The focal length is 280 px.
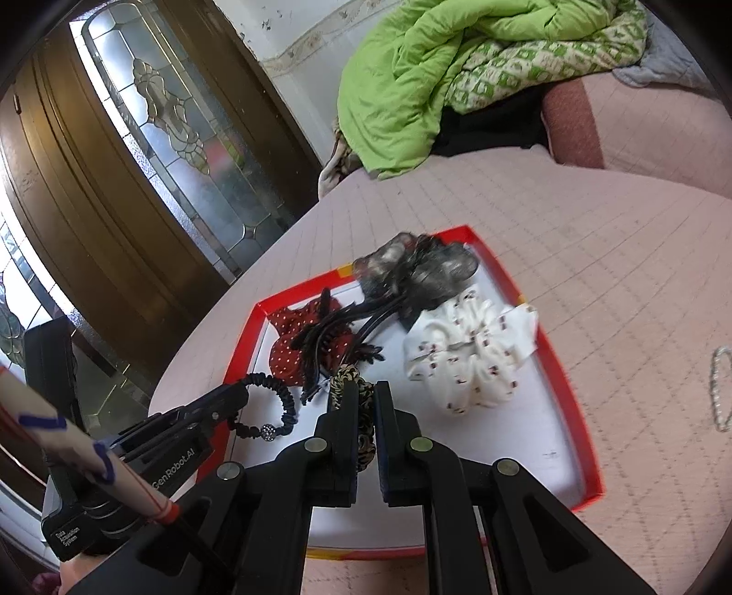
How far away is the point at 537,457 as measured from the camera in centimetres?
12.0

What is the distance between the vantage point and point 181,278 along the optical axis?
0.736 m

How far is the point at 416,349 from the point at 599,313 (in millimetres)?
154

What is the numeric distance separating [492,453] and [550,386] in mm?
54

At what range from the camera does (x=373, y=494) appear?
0.148 meters

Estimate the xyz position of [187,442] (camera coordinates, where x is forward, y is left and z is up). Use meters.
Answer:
(0.113, 0.089, -0.065)

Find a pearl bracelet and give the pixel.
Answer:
(718, 389)

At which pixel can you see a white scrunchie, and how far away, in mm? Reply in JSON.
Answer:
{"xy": [467, 348], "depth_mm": 162}

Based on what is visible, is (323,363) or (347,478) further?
(323,363)

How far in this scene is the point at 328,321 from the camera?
0.194m

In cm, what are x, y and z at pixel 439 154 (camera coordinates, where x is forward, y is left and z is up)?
(50.4, -16.7, 33.8)

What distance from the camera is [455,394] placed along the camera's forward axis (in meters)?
0.147

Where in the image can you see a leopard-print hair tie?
(346, 374)

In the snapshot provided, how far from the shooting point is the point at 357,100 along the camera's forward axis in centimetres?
51.8

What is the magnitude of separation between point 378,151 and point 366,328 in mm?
474

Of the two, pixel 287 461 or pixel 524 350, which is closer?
pixel 287 461

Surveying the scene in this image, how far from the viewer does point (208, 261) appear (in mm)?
793

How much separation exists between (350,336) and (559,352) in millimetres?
159

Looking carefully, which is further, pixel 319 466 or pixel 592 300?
pixel 592 300

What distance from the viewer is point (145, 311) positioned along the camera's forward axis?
66.0 cm
